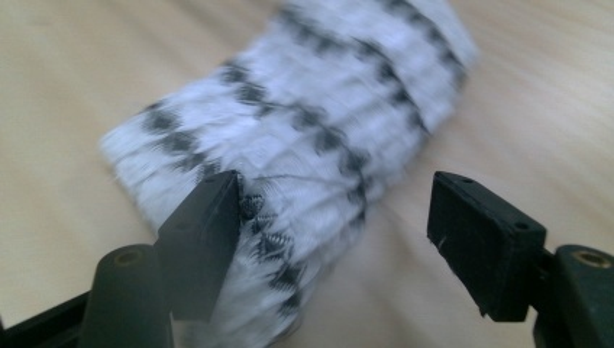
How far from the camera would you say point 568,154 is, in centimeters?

About 15.5 cm from the camera.

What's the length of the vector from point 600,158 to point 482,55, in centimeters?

They're about 7.8 cm apart.

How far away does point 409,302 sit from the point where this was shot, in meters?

Estimated at 0.130 m.

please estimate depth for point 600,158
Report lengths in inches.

Roughly 6.1 in from the viewpoint.

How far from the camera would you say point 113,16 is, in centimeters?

I'd say 19.4 cm.

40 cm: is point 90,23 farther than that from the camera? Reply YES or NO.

NO.

